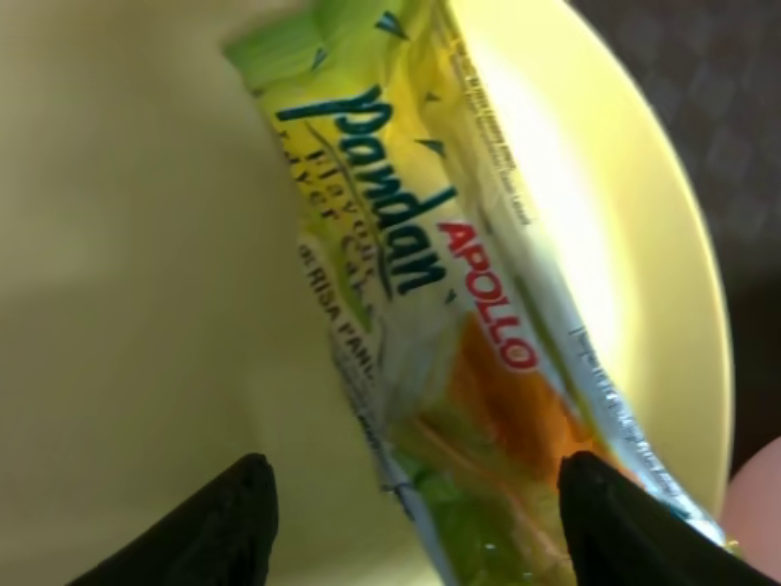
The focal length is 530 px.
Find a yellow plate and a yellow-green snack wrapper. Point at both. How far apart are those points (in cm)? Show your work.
Yellow plate: at (108, 352), depth ≈ 9.7 cm
Yellow-green snack wrapper: at (484, 397), depth ≈ 9.9 cm
Offset in the image plane ≈ 7.0 cm
Depth offset = 9.9 − 9.7 = 0.2 cm
Straight-line distance = √(offset in the image plane² + depth offset²) = √(7.0² + 0.2²) = 7.0 cm
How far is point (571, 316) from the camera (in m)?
0.092
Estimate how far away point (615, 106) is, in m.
0.111
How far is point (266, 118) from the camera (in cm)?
10.0
